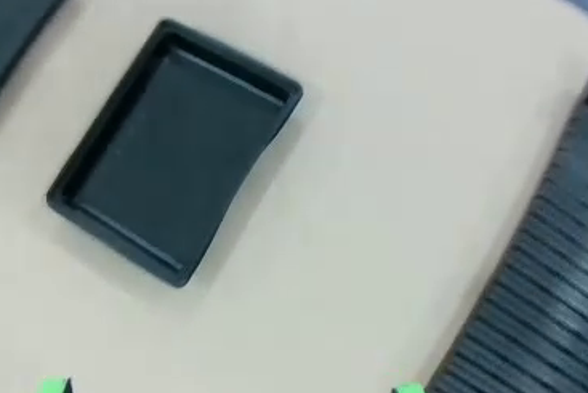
> Not the length, the width: how wide is the tray located at <153, 177>? Answer in mm. Roughly is fine.
131
> Find the depth of the tray located at <153, 177>. Answer in mm. Roughly is fine.
480
> What is the longest dimension of the tray located at <153, 177>? Answer in mm. Roughly is fine.
187
